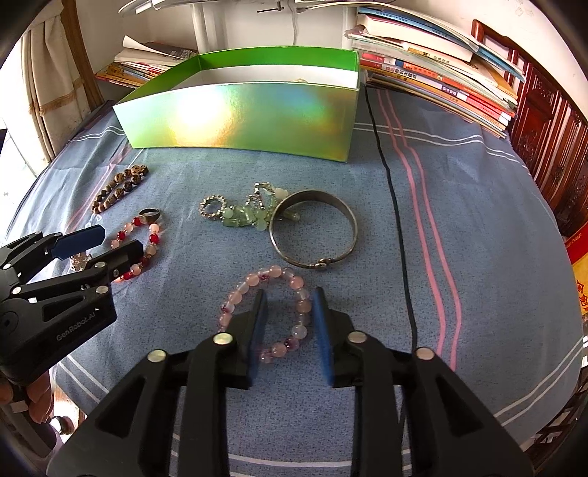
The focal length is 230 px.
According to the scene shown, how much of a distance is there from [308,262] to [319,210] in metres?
0.04

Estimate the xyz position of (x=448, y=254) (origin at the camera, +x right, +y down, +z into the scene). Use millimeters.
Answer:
(118, 12, 140)

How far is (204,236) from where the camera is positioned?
15.6 centimetres

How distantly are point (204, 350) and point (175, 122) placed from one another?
8.65 inches

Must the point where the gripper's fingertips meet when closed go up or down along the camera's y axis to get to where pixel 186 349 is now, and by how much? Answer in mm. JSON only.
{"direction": "down", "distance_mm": 29}

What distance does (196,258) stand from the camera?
0.15m

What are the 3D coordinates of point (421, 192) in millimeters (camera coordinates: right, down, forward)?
(114, -41, 171)

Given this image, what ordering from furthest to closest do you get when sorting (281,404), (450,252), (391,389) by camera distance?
(450,252)
(281,404)
(391,389)

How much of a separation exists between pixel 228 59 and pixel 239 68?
0.03m

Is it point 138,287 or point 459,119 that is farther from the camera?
point 459,119

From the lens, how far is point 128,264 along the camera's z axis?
0.12 metres

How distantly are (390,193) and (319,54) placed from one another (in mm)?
252

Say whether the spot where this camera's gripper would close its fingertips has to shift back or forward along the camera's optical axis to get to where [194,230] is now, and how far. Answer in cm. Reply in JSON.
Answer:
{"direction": "forward", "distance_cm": 3.0}

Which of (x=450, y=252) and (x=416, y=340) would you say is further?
(x=450, y=252)

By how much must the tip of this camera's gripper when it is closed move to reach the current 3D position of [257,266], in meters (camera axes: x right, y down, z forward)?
(-0.022, -0.018, 0.013)

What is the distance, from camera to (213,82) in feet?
1.03

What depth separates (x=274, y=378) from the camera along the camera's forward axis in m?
0.10

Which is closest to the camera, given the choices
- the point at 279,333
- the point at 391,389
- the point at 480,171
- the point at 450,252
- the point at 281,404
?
the point at 391,389

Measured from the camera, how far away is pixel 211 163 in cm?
20.1

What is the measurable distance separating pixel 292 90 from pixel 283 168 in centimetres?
7.0

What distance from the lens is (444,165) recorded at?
0.19m

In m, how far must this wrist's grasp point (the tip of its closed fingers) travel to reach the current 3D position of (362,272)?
0.05

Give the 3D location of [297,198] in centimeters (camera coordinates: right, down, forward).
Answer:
(0.5, -2.9, 16.5)

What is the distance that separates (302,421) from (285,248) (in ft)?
0.35

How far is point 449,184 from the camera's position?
0.586 feet

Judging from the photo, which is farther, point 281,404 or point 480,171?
point 480,171

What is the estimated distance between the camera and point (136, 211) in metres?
0.17
